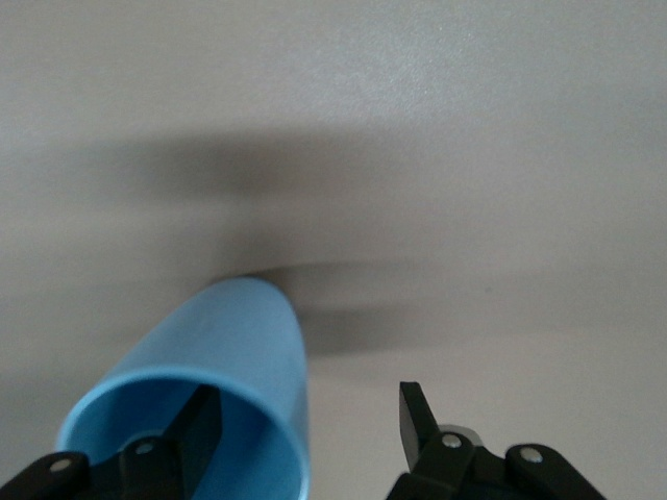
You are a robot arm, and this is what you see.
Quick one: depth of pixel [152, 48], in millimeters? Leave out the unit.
181
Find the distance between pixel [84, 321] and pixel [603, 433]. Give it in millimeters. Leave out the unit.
322
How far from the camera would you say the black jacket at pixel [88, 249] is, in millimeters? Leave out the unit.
black jacket not visible
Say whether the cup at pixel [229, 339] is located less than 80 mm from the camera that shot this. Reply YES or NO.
NO
